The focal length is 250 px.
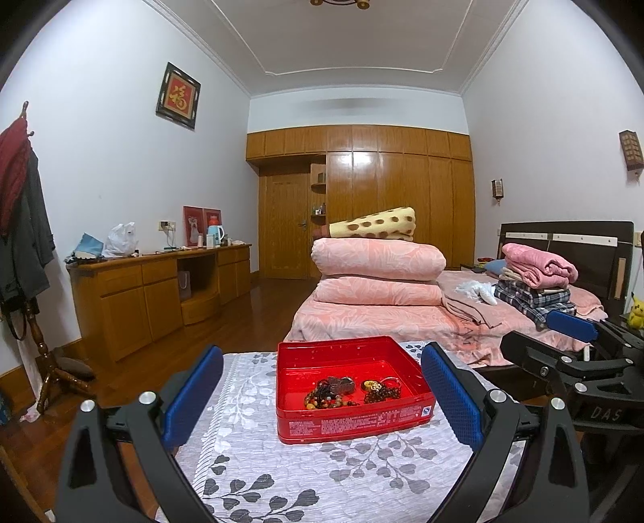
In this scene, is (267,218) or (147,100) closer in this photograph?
(147,100)

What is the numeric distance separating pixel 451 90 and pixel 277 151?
3.102m

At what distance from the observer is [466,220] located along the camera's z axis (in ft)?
10.466

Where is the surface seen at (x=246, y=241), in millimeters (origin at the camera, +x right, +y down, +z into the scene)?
(-1213, -523, 3825)

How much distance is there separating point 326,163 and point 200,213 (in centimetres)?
193.2

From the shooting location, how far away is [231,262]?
255.1 centimetres

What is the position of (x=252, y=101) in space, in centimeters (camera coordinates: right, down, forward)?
(-120.4, -298.9, 339.9)

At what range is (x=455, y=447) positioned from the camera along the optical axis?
254 millimetres

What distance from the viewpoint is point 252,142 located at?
3.504m

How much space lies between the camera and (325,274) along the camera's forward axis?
1.275 metres

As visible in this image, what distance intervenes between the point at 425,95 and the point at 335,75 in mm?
1496

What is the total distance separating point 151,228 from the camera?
1.853 metres

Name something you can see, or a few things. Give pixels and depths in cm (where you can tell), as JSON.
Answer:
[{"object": "bed", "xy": [382, 318], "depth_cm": 100.9}, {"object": "grey leaf-patterned cloth", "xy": [250, 475], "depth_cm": 22.4}, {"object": "red tin box", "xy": [290, 386], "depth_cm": 44.5}, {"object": "wooden dresser", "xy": [161, 290], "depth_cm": 151.9}, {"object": "ring", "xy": [394, 380]}]

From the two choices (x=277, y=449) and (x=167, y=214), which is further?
(x=167, y=214)

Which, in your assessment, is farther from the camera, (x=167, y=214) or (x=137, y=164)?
(x=167, y=214)

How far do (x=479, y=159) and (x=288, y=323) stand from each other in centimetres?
342.9

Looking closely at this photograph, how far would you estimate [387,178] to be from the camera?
329.5 centimetres

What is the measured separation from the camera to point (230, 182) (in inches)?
126.81
